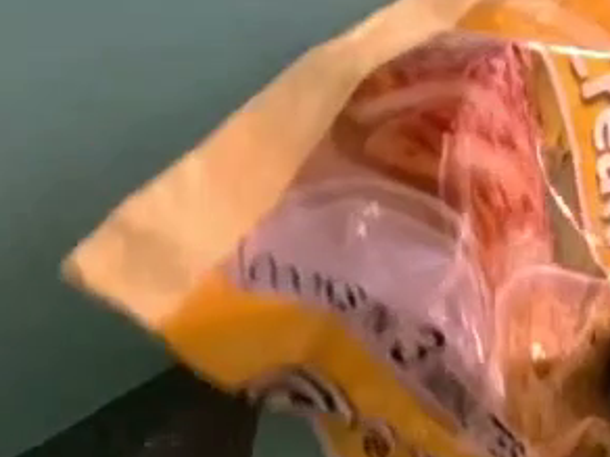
the spot at pixel (x=527, y=422) z distance from camera (metres): 0.086
the spot at pixel (x=523, y=387) depth estimate (metres): 0.087
farther item, the spot at pixel (x=153, y=113) vs the spot at pixel (x=431, y=286): spot at pixel (x=153, y=113)
the spot at pixel (x=577, y=293) distance to camera (metres): 0.095
3D distance between the spot at pixel (x=527, y=422) and the spot at pixel (x=606, y=128) (metres): 0.048
